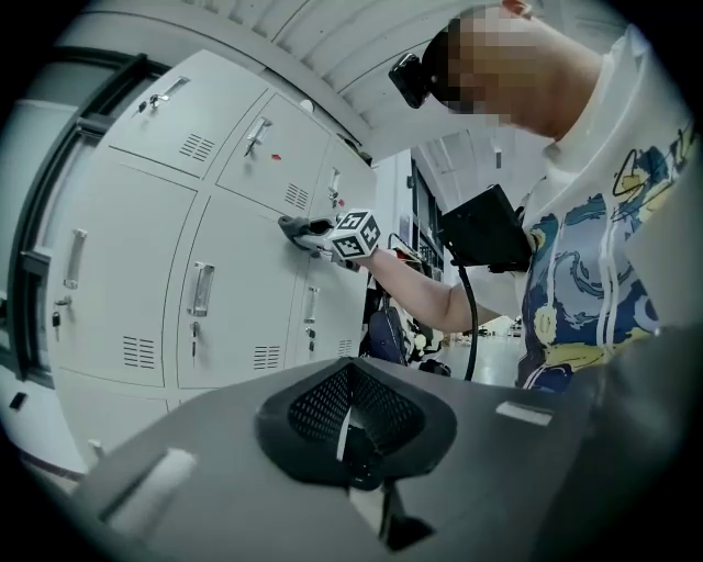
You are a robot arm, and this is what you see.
the point at (237, 259) or the point at (460, 176) in front - the point at (237, 259)
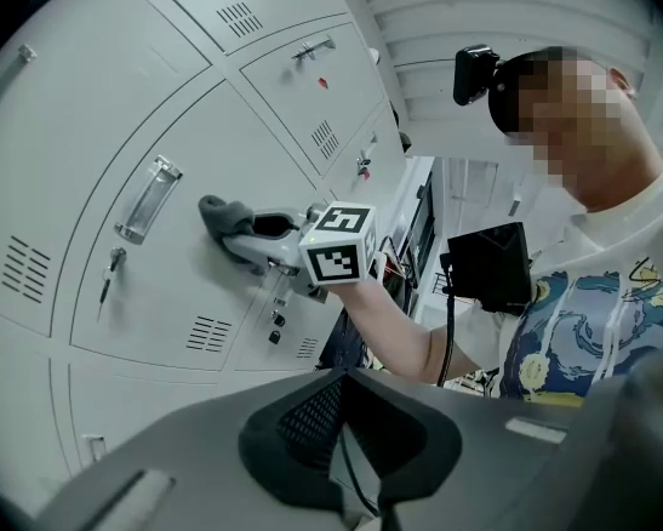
the point at (213, 378) or the point at (201, 149) in front - the point at (201, 149)
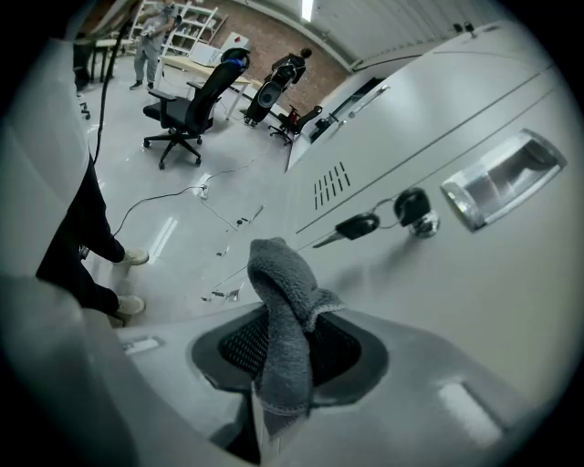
the point at (305, 146) or the point at (355, 252) in front - the point at (355, 252)
